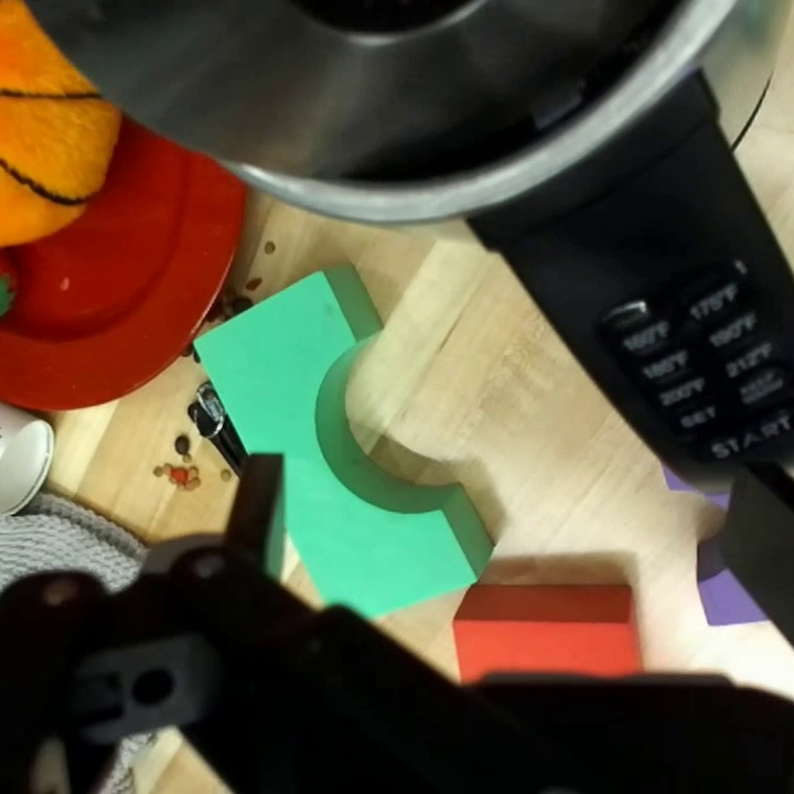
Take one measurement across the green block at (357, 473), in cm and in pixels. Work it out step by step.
Actual size ≈ 15.1 cm
Opposite edges: (270, 299), (421, 600)
Size in pixels = √((421 − 270)² + (600 − 299)²) = 337 px
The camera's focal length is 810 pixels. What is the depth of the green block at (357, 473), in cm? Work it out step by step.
Distance = focal length × actual size ÷ size in pixels = 810 × 15.1 ÷ 337 = 36.3 cm
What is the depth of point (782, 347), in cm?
14.4
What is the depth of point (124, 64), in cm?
11.7
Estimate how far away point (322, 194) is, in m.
0.143
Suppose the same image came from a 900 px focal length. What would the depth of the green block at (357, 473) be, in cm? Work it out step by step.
Distance = focal length × actual size ÷ size in pixels = 900 × 15.1 ÷ 337 = 40.3 cm
